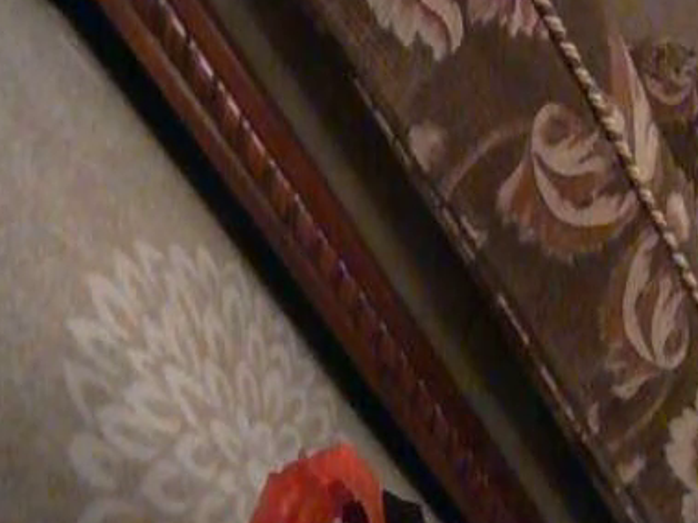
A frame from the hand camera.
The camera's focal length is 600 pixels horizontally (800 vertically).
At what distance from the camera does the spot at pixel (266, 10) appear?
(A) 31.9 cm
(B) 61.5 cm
(B) 61.5 cm
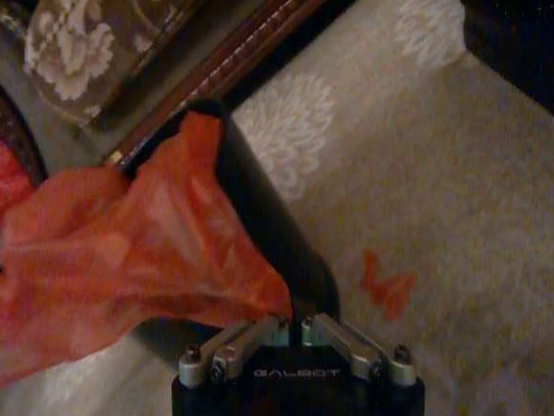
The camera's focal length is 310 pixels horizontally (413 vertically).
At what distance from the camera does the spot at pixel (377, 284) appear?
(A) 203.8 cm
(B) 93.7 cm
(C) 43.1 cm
(C) 43.1 cm
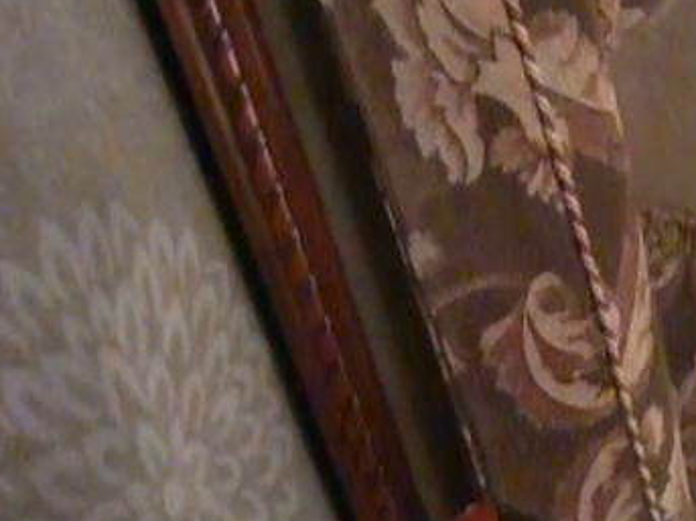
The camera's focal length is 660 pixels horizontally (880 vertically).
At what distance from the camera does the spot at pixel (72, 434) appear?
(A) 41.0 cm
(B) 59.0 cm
(B) 59.0 cm
